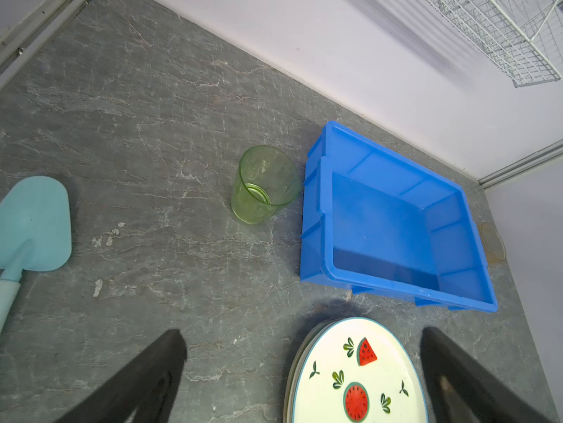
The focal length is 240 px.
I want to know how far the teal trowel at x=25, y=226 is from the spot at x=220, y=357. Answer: 23.8 cm
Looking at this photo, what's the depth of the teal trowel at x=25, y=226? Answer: 25.7 cm
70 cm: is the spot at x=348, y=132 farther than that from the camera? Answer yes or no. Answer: No
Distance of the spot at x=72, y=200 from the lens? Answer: 29.3 cm
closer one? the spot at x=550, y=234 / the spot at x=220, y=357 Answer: The spot at x=220, y=357
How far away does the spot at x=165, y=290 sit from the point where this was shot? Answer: 29.6 cm
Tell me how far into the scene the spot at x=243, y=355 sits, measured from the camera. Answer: 30.3 cm
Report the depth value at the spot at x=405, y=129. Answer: 67.5 cm
